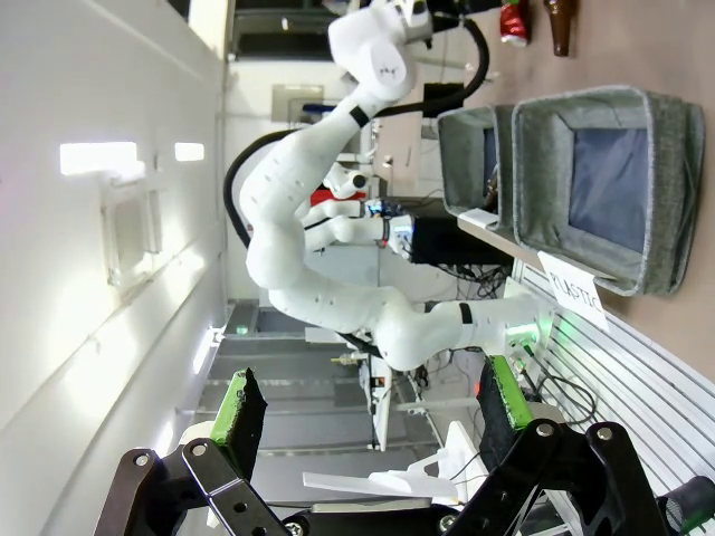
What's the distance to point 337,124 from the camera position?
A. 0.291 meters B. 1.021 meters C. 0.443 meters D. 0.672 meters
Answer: D
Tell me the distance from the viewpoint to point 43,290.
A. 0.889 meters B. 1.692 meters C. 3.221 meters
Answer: B
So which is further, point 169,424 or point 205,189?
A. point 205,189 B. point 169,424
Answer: A
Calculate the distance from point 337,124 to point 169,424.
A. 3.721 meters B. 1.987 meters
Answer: A
